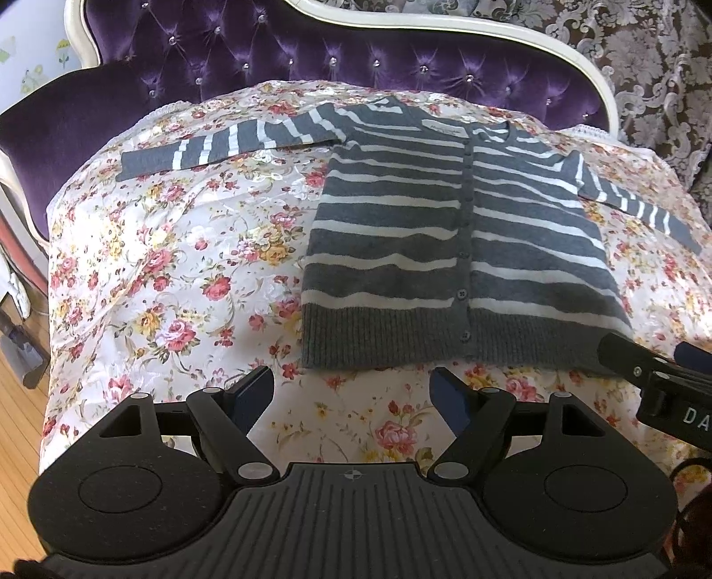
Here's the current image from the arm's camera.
1. Which way should the purple tufted headboard seen at (161,51) slide to get closer to the centre of the photo, left or right?
Right
2. If this photo were flipped vertically, which side would the purple tufted headboard seen at (161,51) be on, right or left?
Left
